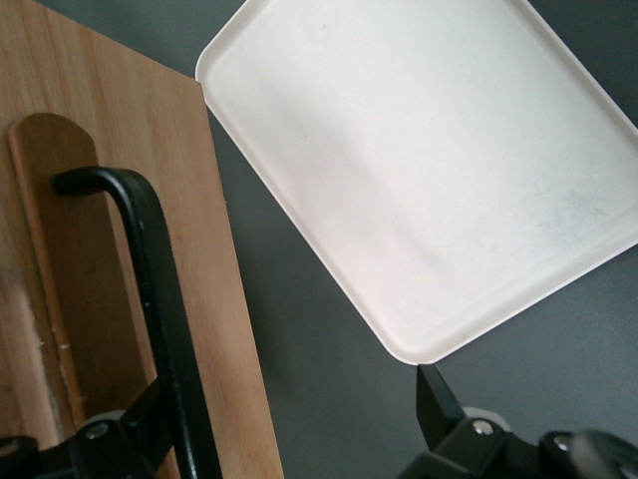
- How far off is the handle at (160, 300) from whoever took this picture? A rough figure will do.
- 12cm
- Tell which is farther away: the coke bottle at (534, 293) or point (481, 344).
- I can't see the coke bottle here.
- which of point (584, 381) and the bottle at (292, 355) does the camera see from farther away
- This photo doesn't show any bottle.
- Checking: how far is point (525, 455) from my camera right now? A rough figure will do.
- 9cm
